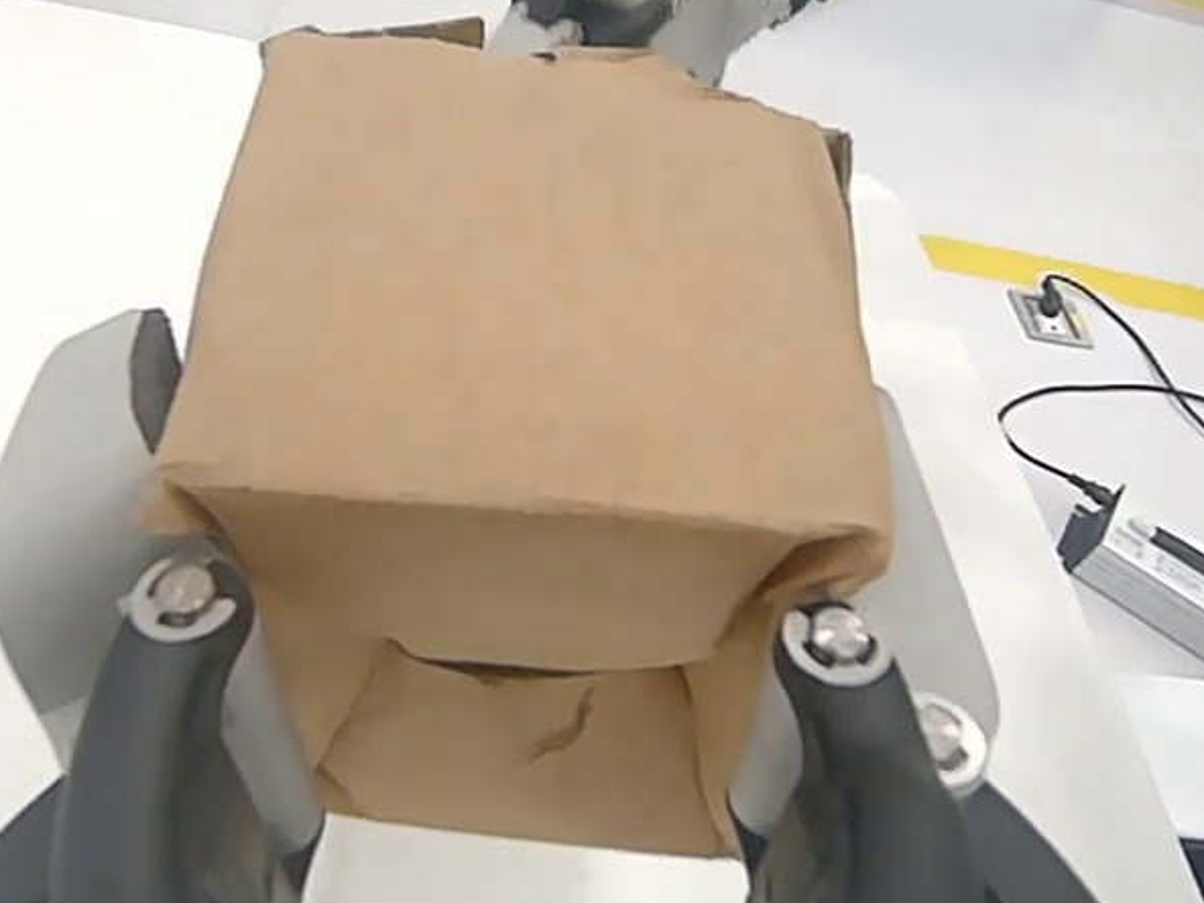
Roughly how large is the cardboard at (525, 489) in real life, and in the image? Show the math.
Physical size ≈ 10.1 cm
Endpoints: (491, 829), (569, 54)
Size in pixels = √((569 − 491)² + (829 − 54)²) = 779 px
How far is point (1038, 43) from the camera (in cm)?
249.3
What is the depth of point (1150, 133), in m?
2.226
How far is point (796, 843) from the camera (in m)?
0.084
